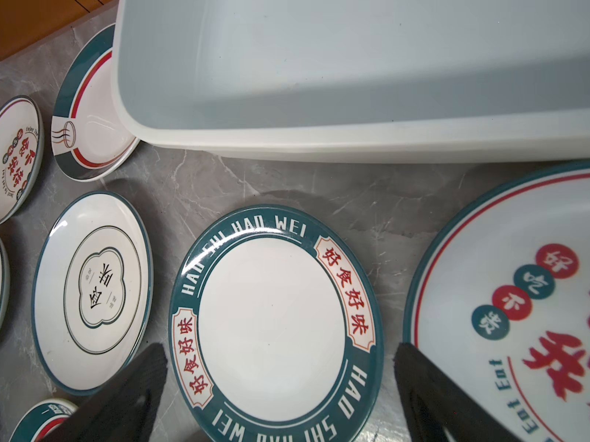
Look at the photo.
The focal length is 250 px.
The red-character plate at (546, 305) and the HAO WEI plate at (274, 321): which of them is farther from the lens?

The HAO WEI plate

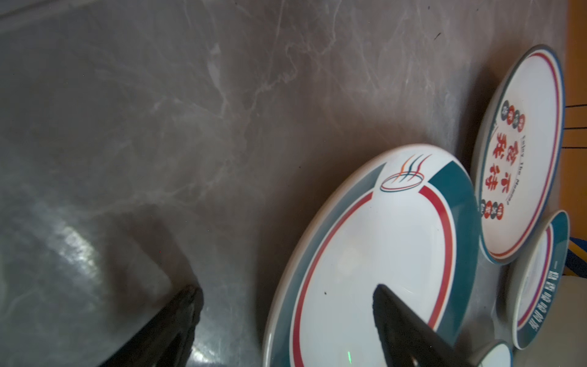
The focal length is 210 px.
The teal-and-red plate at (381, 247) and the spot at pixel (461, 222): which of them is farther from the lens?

The spot at pixel (461, 222)

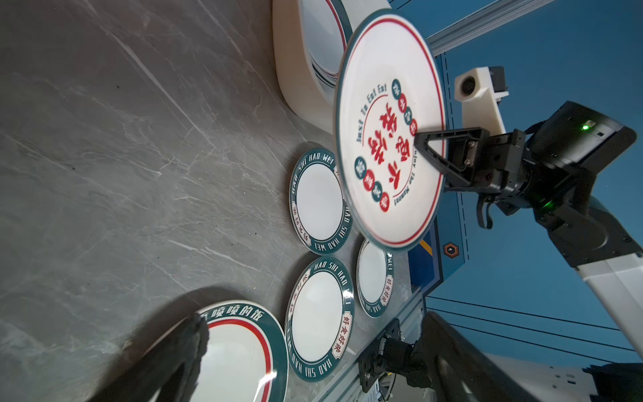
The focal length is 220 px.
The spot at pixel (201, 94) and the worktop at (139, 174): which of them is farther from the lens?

The spot at pixel (201, 94)

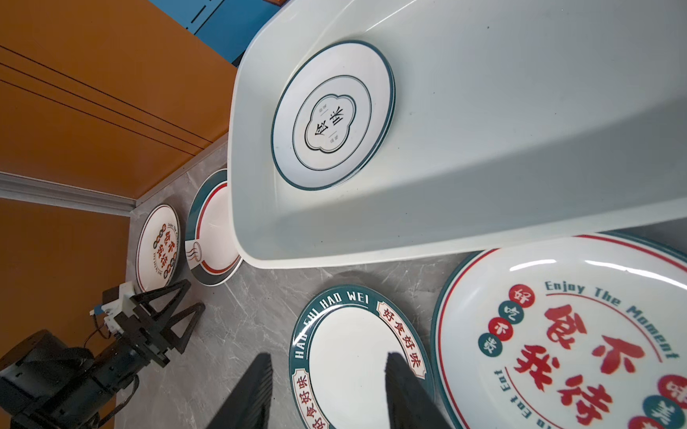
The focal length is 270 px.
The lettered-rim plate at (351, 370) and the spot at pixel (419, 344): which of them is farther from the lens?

The lettered-rim plate at (351, 370)

